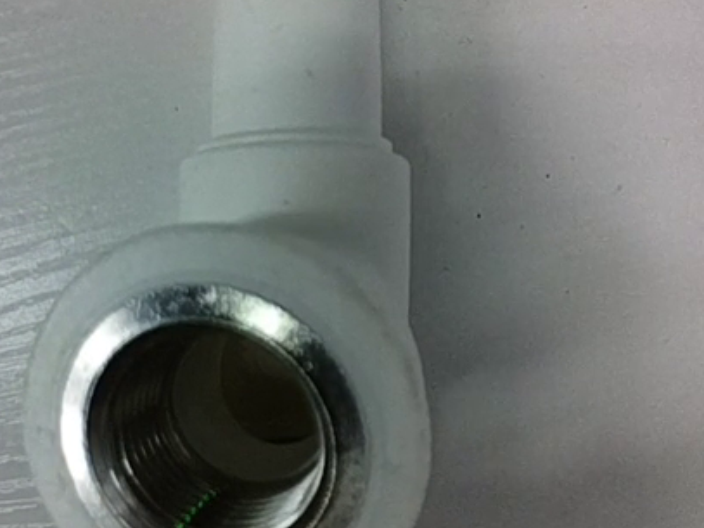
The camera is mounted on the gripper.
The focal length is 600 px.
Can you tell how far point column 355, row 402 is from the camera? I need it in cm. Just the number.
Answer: 4.4
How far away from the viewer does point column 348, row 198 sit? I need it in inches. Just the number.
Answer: 2.8
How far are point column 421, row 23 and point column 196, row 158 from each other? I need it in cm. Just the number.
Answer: 6.0
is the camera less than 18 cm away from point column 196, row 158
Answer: yep
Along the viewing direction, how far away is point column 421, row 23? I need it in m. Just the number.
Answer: 0.110
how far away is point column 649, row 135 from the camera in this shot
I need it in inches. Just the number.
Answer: 5.0
